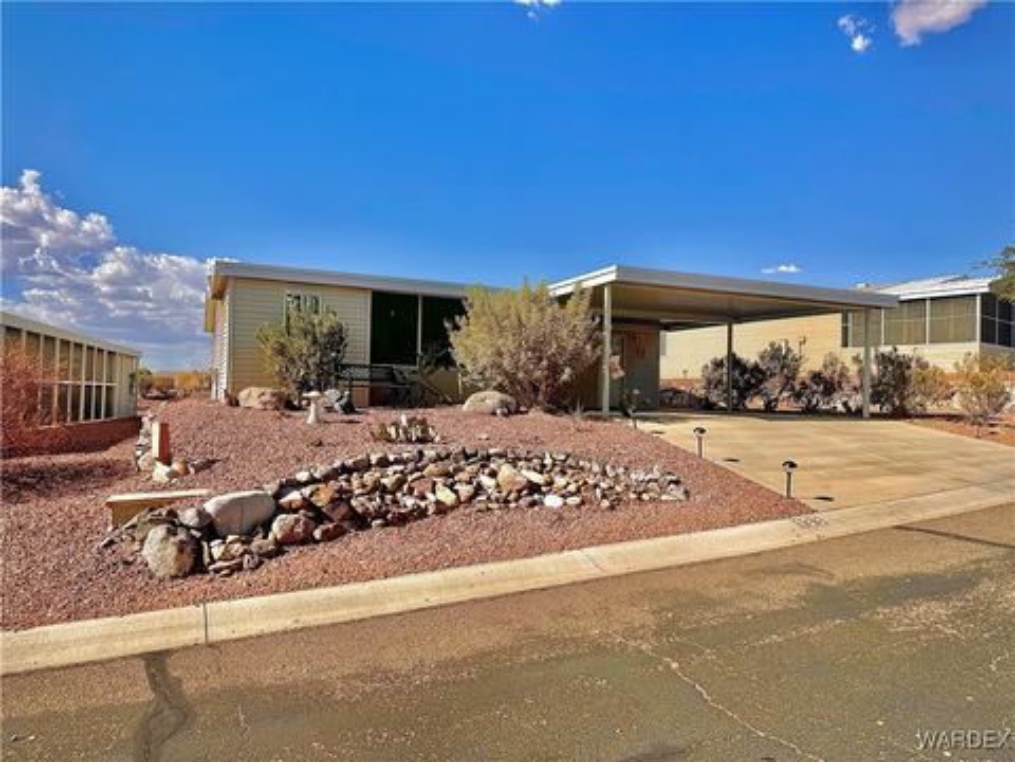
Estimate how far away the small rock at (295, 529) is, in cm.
577.7
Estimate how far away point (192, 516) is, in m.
5.54
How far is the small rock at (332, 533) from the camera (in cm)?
592.2
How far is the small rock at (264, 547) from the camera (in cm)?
553.7
